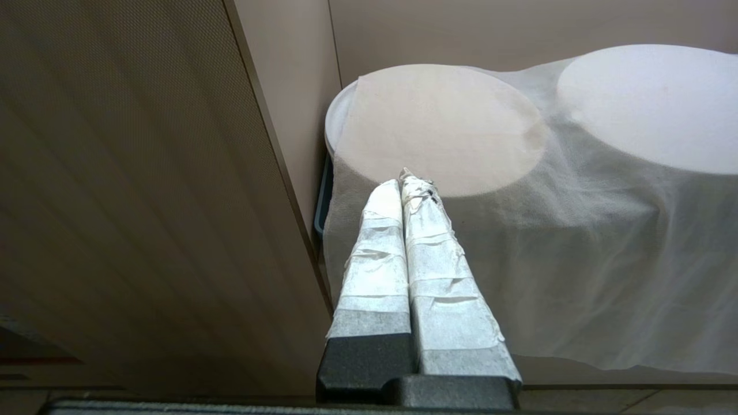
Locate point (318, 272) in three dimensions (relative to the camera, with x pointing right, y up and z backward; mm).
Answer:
(-53, -64, -387)

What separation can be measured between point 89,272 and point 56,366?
1.398 ft

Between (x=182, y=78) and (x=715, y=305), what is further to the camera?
(x=715, y=305)

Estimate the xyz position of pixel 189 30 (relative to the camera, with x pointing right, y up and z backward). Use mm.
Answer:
(-101, 102, -206)

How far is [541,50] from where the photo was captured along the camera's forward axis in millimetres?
569

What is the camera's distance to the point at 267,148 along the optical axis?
26.5cm

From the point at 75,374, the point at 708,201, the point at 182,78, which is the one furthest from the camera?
the point at 75,374

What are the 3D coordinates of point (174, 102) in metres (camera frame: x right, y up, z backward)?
(-0.127, 0.071, -0.239)

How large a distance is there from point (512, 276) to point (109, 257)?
41.1 centimetres

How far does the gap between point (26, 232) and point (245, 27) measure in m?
0.31

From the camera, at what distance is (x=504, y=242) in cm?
35.3

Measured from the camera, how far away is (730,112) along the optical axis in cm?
36.8

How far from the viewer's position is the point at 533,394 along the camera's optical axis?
654 millimetres

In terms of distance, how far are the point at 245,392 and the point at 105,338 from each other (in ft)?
0.84

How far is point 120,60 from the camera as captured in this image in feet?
0.72

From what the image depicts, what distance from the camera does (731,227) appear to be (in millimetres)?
339

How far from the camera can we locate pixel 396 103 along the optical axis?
0.42 m

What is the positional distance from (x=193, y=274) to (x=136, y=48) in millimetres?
243

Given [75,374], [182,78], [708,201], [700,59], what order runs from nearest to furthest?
[182,78] → [708,201] → [700,59] → [75,374]

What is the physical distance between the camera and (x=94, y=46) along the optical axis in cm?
21.3

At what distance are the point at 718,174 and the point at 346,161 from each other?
335mm

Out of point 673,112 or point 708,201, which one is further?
point 673,112

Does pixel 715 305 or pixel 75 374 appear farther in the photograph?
pixel 75 374
